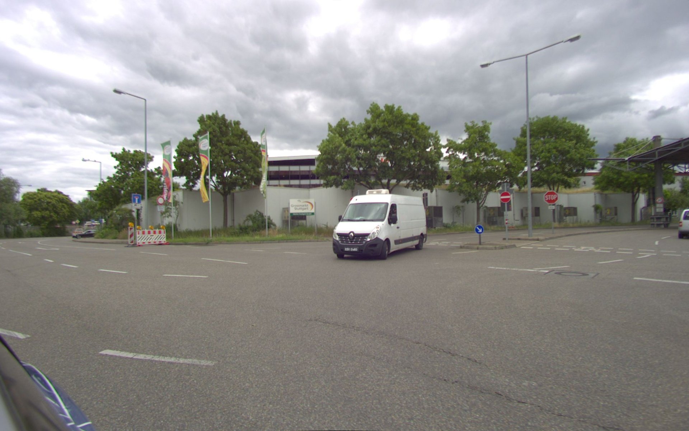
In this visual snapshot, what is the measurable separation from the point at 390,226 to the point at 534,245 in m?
8.41

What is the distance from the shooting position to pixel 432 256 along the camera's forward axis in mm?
13214

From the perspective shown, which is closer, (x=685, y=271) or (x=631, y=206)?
(x=685, y=271)

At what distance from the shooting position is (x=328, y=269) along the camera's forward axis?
10.1 meters

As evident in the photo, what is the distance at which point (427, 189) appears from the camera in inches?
1481

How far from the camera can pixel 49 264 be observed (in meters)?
12.8

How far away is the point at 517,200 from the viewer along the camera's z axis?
44018 millimetres

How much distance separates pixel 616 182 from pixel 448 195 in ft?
85.6

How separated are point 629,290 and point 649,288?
0.36 meters

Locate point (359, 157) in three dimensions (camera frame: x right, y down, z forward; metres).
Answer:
(1.55, -4.14, 27.07)

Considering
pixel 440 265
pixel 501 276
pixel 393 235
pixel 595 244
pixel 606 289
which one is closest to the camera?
pixel 606 289

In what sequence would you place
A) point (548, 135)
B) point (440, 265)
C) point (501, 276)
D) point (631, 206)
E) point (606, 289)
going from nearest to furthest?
point (606, 289), point (501, 276), point (440, 265), point (548, 135), point (631, 206)

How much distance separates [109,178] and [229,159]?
17.4 m

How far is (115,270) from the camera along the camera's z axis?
1094cm

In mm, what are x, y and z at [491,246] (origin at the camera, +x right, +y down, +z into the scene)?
(6677, 1373, 15719)

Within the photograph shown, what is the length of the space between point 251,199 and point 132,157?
15.4 metres

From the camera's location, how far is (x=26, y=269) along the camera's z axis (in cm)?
1167

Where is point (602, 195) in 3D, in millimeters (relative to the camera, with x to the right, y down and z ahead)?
(36514, -2543, 49650)

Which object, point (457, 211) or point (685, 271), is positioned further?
point (457, 211)

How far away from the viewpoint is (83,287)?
8.09m

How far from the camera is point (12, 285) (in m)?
8.74

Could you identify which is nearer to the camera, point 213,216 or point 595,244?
point 595,244

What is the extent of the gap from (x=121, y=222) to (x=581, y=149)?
55.4 metres
